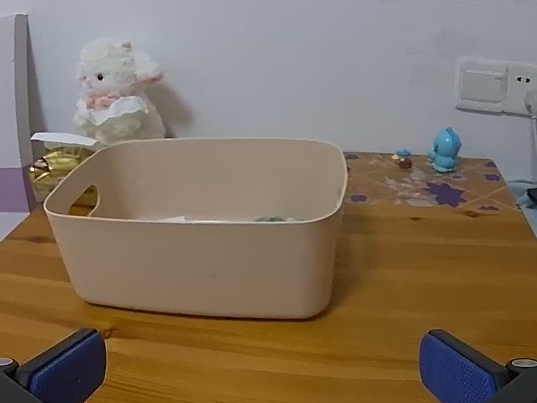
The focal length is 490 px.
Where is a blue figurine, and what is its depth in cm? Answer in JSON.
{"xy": [445, 148], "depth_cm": 73.8}
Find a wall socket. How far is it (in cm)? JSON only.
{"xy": [486, 85], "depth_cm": 75.1}
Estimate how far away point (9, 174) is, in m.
0.847
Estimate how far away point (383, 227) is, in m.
0.618
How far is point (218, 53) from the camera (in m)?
0.798
